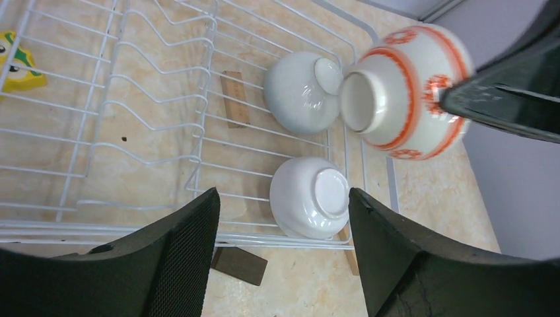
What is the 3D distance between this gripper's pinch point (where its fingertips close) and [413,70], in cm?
12.9

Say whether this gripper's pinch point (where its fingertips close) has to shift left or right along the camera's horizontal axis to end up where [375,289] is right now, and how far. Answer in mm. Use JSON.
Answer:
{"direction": "right", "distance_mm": 34}

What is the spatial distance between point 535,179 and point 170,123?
2.633 ft

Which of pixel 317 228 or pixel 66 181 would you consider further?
pixel 317 228

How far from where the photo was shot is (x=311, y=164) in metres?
0.337

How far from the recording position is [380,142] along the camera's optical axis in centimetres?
22.3

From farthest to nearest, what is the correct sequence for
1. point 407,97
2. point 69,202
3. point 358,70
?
point 69,202 > point 358,70 > point 407,97

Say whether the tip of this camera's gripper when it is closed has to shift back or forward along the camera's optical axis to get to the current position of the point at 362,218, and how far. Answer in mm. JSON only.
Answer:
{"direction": "back", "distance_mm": 26}

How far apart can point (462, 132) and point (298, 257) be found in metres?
0.250

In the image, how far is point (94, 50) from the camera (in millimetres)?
305

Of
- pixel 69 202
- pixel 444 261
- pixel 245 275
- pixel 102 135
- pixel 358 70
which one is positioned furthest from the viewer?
pixel 245 275

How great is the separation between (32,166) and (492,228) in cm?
92.6

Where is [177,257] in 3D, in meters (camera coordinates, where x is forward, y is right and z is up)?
(0.090, -0.034, -0.031)

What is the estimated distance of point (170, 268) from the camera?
8.5 cm

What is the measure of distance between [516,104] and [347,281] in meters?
0.313

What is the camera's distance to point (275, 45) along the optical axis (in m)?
0.453

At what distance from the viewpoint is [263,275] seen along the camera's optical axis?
1.078ft

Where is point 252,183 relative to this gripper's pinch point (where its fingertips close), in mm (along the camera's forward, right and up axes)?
(218, -41, -13)

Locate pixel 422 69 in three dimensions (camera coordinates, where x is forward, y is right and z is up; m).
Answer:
(0.195, 0.095, 0.061)

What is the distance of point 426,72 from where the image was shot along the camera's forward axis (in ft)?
0.638

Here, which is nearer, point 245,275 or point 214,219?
point 214,219

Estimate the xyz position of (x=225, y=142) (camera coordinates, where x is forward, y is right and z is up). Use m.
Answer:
(0.358, -0.074, 0.020)

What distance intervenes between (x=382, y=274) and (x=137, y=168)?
0.908ft

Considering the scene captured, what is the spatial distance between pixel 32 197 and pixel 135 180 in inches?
3.22

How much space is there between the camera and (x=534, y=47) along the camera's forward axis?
18.0 cm

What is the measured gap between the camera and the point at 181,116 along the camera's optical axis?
1.113ft

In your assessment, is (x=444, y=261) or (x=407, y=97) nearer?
(x=444, y=261)
